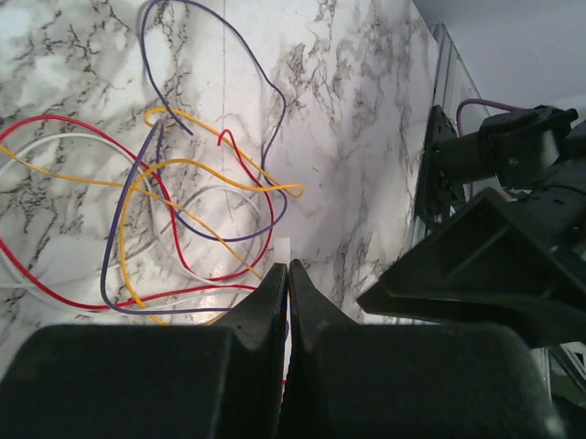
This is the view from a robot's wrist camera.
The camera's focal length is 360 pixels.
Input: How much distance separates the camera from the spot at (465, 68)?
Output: 68.7 centimeters
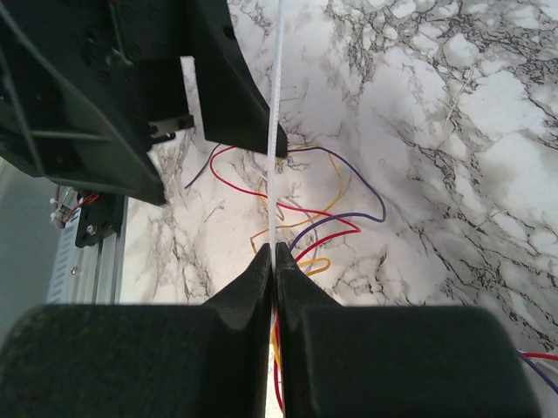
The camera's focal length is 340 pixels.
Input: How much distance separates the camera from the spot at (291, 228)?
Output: 27.3 centimeters
